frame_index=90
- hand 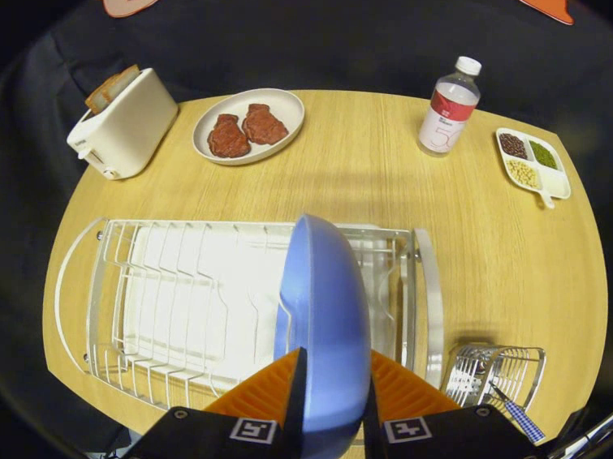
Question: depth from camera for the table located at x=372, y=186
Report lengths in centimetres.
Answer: 35.4 centimetres

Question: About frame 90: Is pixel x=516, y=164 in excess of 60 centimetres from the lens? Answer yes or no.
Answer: no

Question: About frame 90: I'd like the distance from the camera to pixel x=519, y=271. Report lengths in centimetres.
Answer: 27.4 centimetres

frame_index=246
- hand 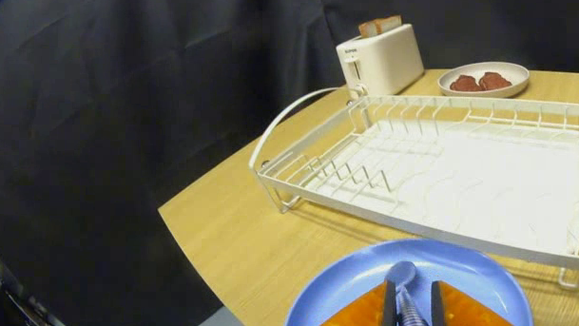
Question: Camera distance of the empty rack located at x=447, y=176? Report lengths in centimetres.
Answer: 33.8 centimetres

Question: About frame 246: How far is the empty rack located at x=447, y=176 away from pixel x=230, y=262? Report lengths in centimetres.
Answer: 30.2 centimetres

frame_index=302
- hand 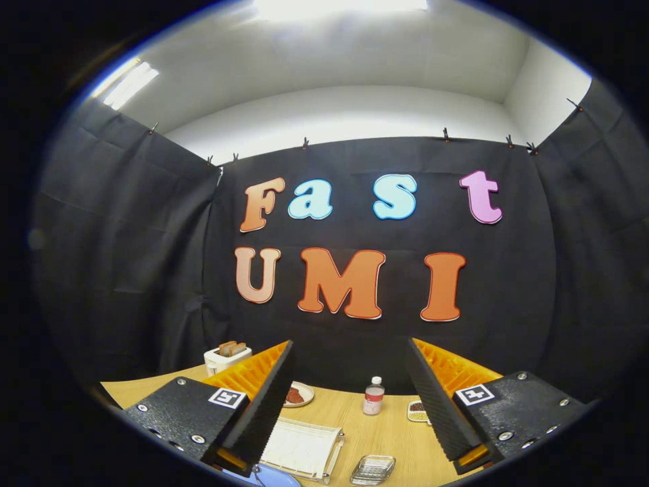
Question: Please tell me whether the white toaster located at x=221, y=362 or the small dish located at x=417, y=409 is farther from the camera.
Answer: the white toaster

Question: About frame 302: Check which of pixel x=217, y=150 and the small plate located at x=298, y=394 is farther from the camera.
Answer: pixel x=217, y=150

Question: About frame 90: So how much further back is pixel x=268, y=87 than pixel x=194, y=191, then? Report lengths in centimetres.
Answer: 15.0 centimetres

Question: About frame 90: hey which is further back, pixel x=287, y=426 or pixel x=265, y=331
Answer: pixel x=265, y=331

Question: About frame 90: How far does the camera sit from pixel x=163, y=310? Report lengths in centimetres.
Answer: 30.9 centimetres

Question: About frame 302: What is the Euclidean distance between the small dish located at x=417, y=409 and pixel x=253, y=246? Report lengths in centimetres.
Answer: 107.9 centimetres

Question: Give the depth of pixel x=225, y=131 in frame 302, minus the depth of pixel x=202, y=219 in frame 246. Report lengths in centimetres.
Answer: 118.8 centimetres

